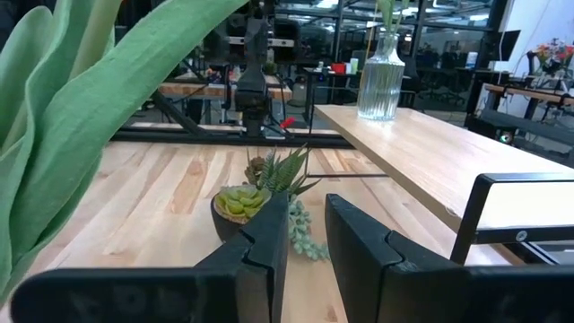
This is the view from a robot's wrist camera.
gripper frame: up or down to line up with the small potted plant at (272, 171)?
Shift down.
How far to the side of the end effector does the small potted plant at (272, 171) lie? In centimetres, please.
That's 2.8 centimeters left.
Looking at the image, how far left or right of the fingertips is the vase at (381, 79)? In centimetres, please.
From here, 13.4 centimeters right.
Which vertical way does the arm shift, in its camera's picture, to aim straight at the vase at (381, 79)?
Up from the camera's view.
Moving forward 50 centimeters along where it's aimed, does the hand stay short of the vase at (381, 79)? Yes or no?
no
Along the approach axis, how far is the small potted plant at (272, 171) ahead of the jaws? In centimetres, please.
Approximately 24.1 centimeters.
